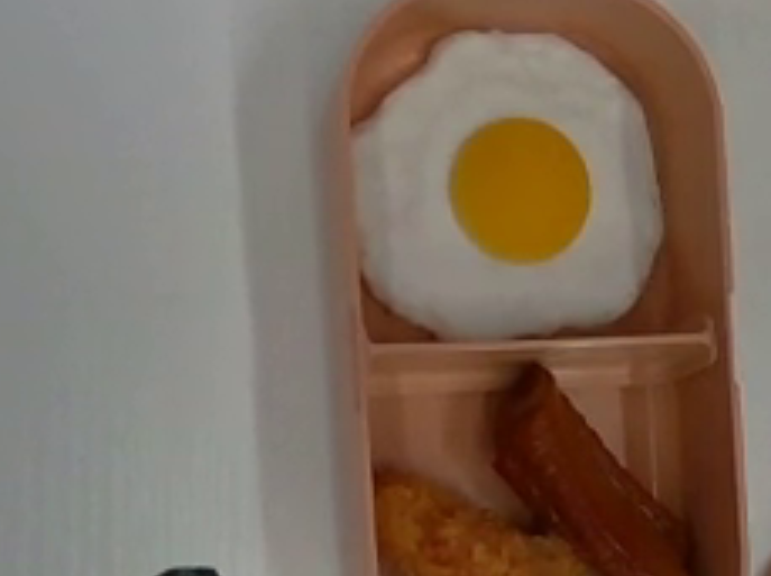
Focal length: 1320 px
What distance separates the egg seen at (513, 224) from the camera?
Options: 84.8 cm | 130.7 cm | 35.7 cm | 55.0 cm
35.7 cm
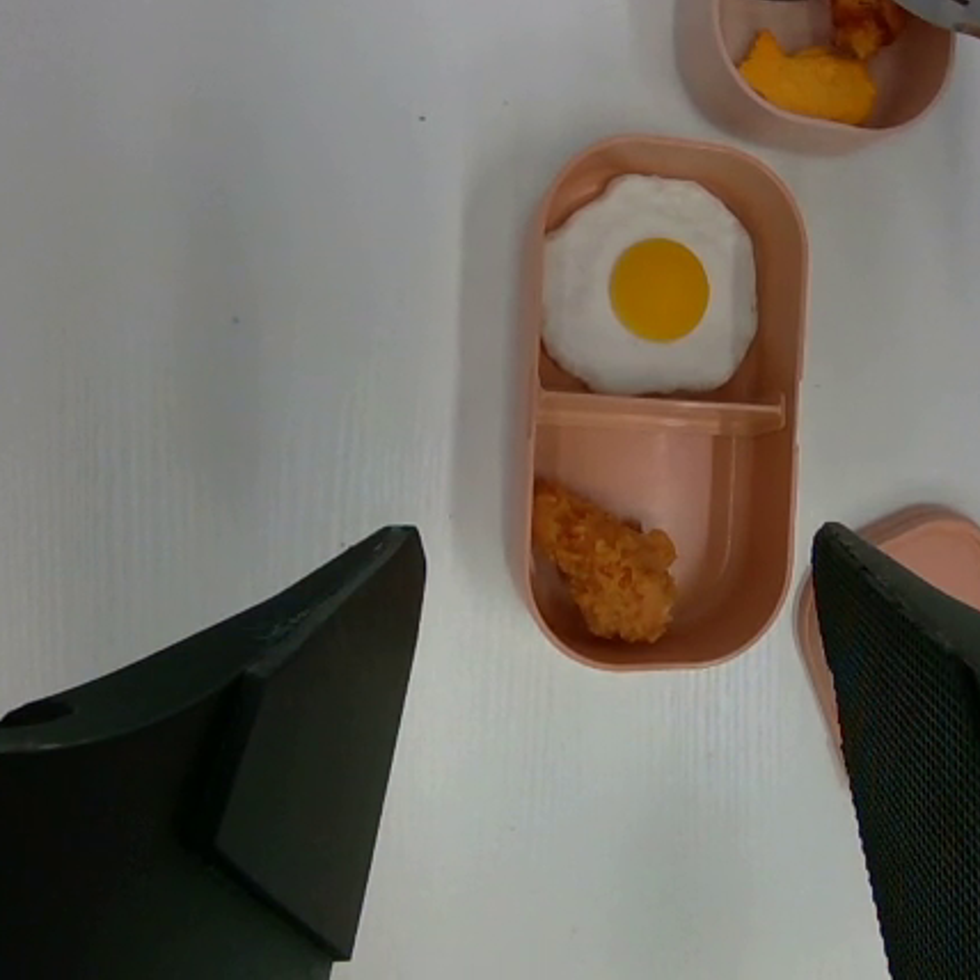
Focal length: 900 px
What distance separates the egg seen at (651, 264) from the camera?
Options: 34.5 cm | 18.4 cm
34.5 cm
